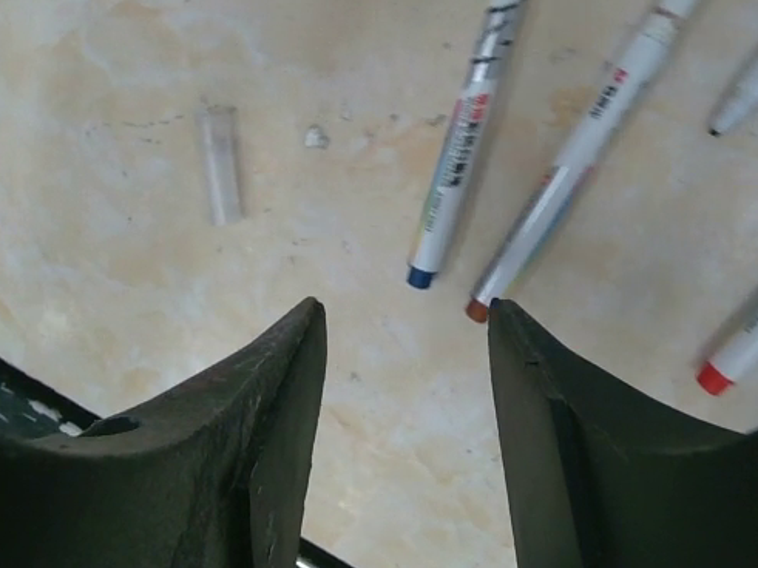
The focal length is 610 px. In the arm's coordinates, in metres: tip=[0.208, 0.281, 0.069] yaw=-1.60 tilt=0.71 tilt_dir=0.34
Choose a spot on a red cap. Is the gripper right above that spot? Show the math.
Red cap: pixel (710, 380)
Spot straight below the gripper: (461, 252)
Error right in the image ≈ 0.080 m
Error up in the image ≈ -0.032 m
Image right, in the arm's axes = (cos(yaw), sin(yaw)) = (cos(-1.60), sin(-1.60)) = (-0.029, -1.000)
Image up, in the arm's axes = (-sin(yaw), cos(yaw)) = (1.000, -0.029)
Move = error right × image right + error up × image up = 0.080 × (-0.029, -1.000) + (-0.032) × (1.000, -0.029) = (-0.034, -0.079) m
Goal = tip + move = (0.208, 0.281) + (-0.034, -0.079) = (0.174, 0.202) m
Distance to move = √((-0.034)² + (-0.079)²) = 0.086 m
Lined up (within 0.02 m)? 0.086 ≥ 0.02, so no
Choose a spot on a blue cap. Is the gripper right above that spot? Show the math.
Blue cap: pixel (419, 280)
Spot straight below the gripper: (461, 252)
Error right in the image ≈ -0.012 m
Error up in the image ≈ -0.008 m
Image right, in the arm's axes = (cos(yaw), sin(yaw)) = (cos(-1.60), sin(-1.60)) = (-0.029, -1.000)
Image up, in the arm's axes = (-sin(yaw), cos(yaw)) = (1.000, -0.029)
Move = error right × image right + error up × image up = -0.012 × (-0.029, -1.000) + (-0.008) × (1.000, -0.029) = (-0.008, 0.012) m
Goal = tip + move = (0.208, 0.281) + (-0.008, 0.012) = (0.200, 0.293) m
Distance to move = √((-0.008)² + 0.012²) = 0.014 m
Lined up (within 0.02 m)? 0.014 < 0.02, so yes
